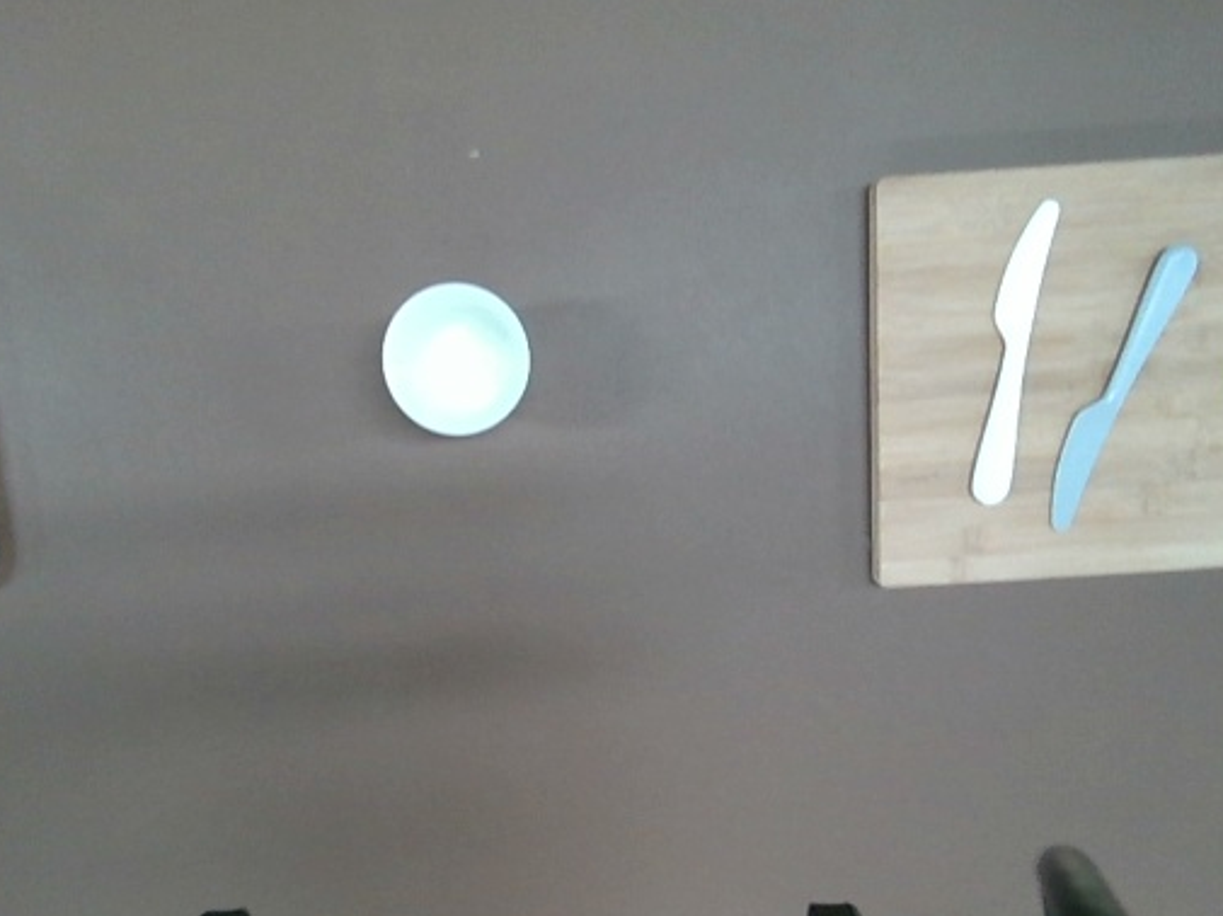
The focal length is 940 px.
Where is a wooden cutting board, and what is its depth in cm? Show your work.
Position in the image: (1197, 488)
Edge pixels: (1105, 163), (1130, 570)
Apparent size = √((1130 - 1105)² + (570 - 163)²) = 408 px
Actual size ≈ 23.8 cm
Distance from the camera = focal length · actual size / apparent size = 940 · 23.8 / 408 = 54.8 cm
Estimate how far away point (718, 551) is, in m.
0.58
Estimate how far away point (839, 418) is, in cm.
56.8
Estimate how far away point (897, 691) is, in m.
0.60
